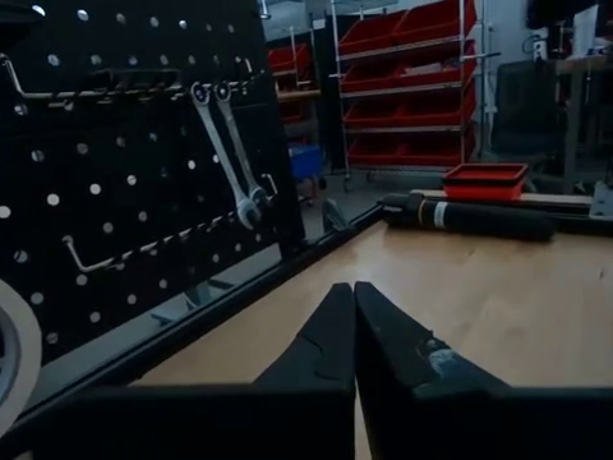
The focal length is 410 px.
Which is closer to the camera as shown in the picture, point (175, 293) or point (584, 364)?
point (584, 364)

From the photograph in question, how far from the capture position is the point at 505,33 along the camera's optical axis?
2.983 m

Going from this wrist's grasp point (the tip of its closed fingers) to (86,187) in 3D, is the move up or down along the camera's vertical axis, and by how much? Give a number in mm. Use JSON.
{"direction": "up", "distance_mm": 53}

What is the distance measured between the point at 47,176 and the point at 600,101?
9.970 ft

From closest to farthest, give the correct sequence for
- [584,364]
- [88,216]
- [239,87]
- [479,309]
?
1. [584,364]
2. [88,216]
3. [479,309]
4. [239,87]

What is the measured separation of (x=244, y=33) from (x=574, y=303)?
42.9 centimetres

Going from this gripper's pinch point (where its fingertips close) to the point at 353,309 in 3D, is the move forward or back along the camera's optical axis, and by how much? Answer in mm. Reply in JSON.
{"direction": "back", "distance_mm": 22}

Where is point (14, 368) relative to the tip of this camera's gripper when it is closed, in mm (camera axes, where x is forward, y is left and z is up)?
(107, 164, -51)

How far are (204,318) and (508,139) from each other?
10.011 feet

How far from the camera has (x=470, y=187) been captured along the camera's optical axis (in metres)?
0.641

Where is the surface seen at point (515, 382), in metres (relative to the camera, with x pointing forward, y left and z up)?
(0.276, -0.144, -0.105)

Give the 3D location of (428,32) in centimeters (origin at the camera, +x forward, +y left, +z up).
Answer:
(300.3, -89.8, 145.2)

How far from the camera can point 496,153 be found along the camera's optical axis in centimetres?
303.2

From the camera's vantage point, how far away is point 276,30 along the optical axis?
406.7 cm

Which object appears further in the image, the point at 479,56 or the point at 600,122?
the point at 479,56

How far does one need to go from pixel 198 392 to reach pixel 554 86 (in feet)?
10.599

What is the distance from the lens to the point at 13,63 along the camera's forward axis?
0.286 metres

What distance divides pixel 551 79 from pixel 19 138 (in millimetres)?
3121

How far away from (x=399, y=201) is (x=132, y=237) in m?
0.388

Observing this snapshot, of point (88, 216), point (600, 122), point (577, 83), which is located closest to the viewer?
point (88, 216)

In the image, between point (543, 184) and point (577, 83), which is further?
point (543, 184)

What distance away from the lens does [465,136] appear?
2.956 metres

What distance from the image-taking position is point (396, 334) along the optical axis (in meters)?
0.075

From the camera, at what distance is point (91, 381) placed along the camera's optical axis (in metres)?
0.314

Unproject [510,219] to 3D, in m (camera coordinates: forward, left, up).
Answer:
(0.508, -0.256, 0.014)

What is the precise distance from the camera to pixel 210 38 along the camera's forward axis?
16.48 inches

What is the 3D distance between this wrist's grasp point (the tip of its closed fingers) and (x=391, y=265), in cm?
38.9
